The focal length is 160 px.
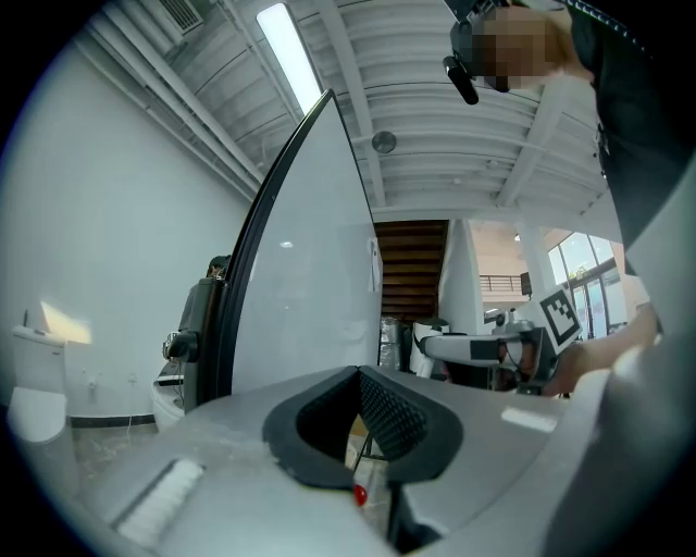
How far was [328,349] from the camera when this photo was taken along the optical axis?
36.2cm

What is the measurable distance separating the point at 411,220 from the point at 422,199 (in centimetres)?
31.7

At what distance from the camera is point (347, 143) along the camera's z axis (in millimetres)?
461

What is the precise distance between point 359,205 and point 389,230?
2051 mm

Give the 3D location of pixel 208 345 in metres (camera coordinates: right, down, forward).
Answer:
(-0.113, 0.052, 0.101)

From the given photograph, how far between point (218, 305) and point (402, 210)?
225.7 centimetres

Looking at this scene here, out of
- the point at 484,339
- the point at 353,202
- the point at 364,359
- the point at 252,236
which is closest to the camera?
the point at 484,339

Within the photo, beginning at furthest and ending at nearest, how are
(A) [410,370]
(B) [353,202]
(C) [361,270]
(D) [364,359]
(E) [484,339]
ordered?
1. (A) [410,370]
2. (D) [364,359]
3. (C) [361,270]
4. (B) [353,202]
5. (E) [484,339]

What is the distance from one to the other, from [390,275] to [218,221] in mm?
2842

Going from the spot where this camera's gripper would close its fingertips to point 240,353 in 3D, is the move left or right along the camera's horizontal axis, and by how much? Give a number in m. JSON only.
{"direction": "left", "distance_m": 0.119}

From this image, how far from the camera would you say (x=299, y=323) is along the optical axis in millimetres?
252

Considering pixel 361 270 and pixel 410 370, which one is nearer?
pixel 361 270

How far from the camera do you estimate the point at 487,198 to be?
1.748 meters

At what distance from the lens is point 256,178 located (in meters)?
1.590

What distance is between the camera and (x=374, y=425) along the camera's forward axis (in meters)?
0.074

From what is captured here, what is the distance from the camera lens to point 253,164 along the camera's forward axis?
57.25 inches

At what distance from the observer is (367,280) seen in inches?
30.17

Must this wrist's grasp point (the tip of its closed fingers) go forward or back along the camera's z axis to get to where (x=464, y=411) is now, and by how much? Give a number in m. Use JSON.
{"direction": "back", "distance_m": 0.065}

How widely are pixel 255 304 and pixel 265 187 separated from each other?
0.451 ft

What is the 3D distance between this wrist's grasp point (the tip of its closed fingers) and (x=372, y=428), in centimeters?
4.7

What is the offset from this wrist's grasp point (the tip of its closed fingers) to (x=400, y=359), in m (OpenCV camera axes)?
(0.778, 1.201, 2.274)

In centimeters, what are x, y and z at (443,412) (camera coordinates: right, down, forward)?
(3.6, 5.1, 4.8)

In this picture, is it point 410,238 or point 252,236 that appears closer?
point 252,236

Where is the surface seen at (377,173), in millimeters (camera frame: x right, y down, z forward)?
(295, -1169, 1595)

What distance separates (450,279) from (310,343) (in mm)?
2794

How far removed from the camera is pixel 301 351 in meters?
0.255

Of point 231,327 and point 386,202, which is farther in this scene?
point 386,202
